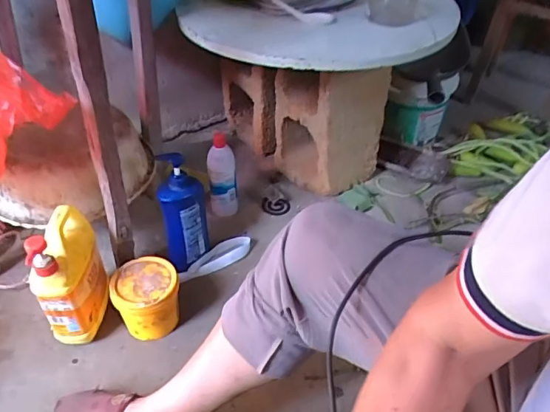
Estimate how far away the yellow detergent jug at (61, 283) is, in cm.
79.8
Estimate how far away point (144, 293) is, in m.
0.79
